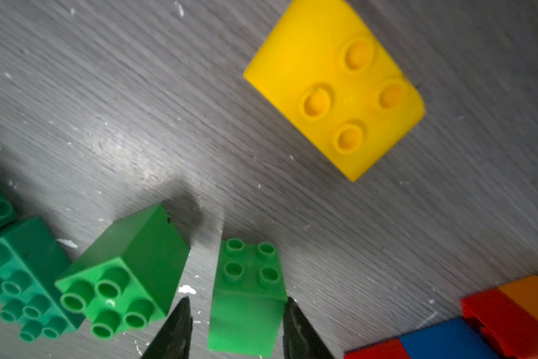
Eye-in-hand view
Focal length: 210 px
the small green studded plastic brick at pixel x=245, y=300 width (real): 1.2 inches.
